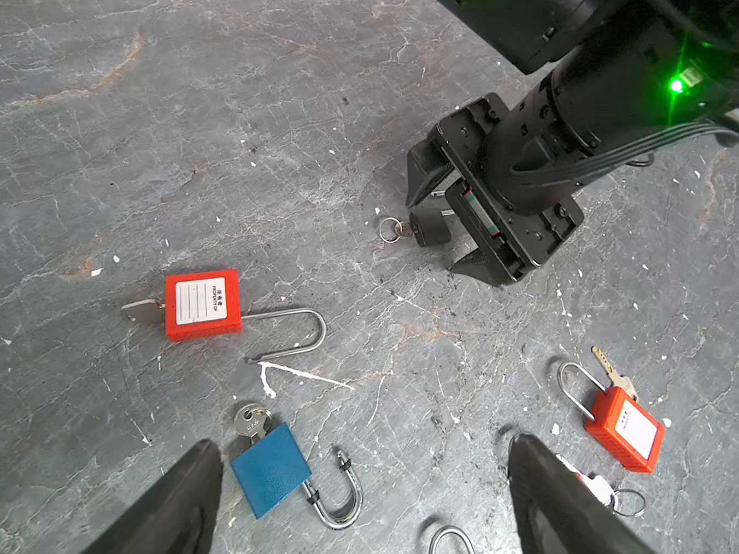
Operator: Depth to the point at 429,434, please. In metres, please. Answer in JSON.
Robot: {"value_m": 0.270}
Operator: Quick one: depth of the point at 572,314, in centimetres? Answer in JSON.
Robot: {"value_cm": 33.9}
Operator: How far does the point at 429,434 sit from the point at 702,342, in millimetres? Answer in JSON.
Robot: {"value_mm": 302}
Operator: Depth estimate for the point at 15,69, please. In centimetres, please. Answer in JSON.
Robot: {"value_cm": 28.8}
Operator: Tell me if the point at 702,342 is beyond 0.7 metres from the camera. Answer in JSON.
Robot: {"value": false}
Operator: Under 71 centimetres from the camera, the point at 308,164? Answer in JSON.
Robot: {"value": true}
